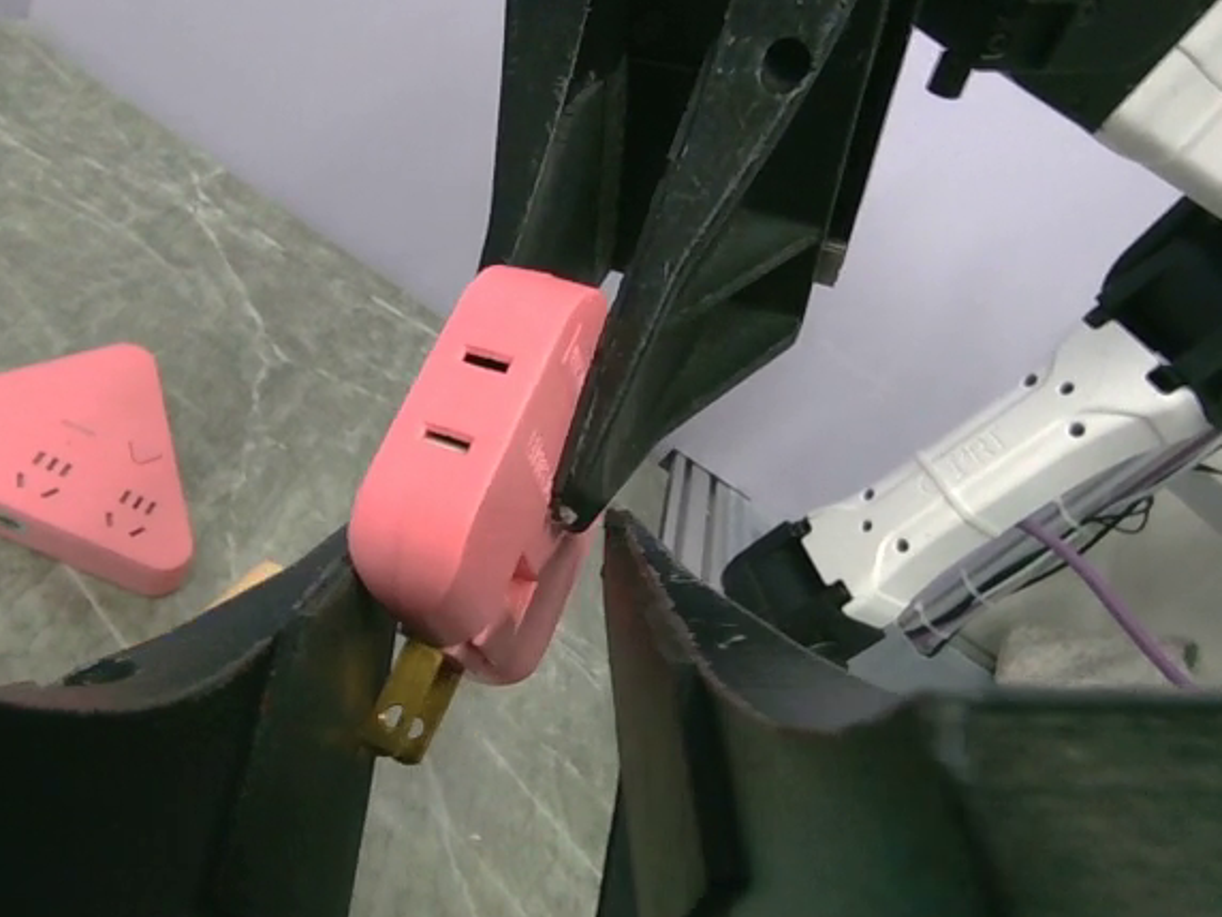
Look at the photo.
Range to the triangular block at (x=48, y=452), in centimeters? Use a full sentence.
The triangular block at (x=48, y=452) lies at roughly 39.2 cm from the camera.
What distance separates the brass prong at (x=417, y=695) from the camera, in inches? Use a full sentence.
From the lens, the brass prong at (x=417, y=695) is about 4.7 in away.
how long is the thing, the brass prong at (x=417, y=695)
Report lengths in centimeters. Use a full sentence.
Judging from the image, the brass prong at (x=417, y=695) is about 1.6 cm long.
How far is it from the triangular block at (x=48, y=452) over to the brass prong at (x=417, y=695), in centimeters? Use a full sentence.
From the triangular block at (x=48, y=452) to the brass prong at (x=417, y=695) it is 34.8 cm.
